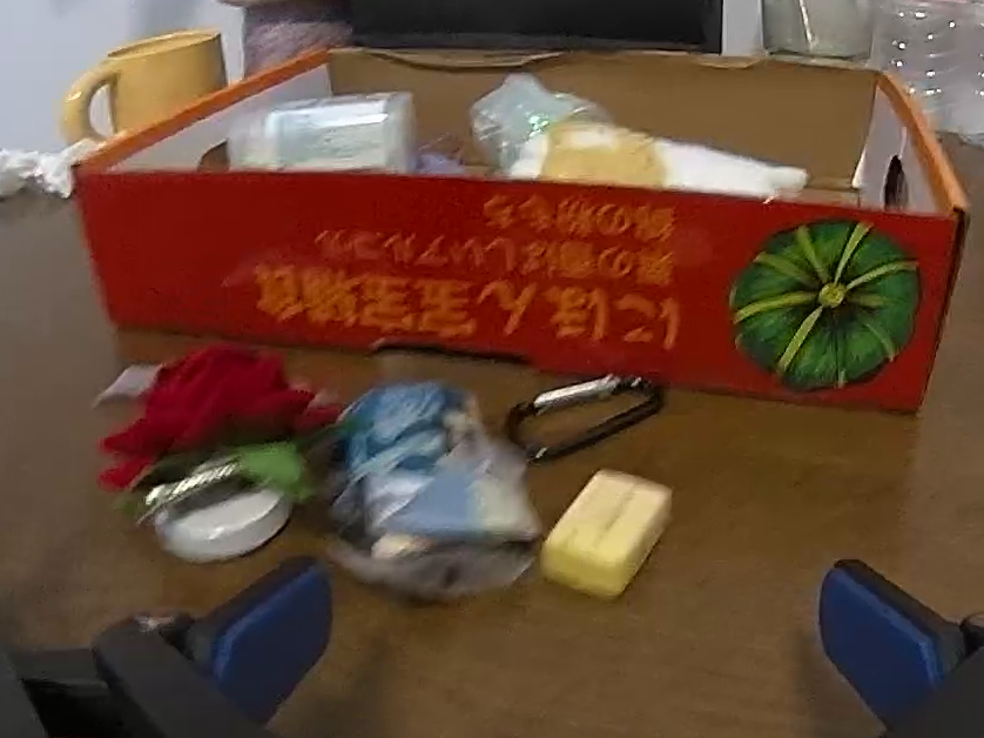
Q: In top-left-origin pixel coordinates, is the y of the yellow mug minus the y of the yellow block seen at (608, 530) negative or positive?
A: negative
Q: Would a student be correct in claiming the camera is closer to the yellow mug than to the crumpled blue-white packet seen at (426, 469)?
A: no
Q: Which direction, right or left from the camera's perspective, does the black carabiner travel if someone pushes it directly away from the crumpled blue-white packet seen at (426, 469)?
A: right
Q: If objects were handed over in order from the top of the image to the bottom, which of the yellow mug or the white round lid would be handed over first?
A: the yellow mug
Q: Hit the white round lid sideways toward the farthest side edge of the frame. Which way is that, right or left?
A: right
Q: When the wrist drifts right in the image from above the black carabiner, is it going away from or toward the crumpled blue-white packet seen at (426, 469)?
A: away from
